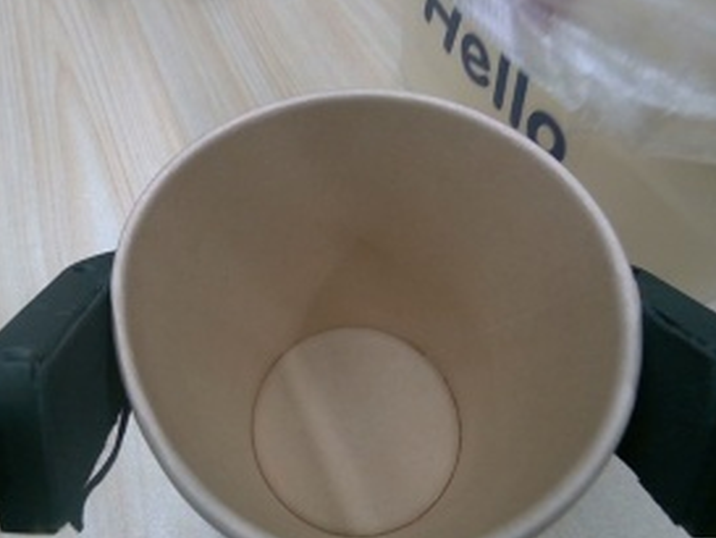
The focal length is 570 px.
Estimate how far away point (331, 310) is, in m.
0.15
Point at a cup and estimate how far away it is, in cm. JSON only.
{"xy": [371, 321], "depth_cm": 15.2}
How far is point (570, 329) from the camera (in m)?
0.08
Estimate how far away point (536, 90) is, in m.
0.14
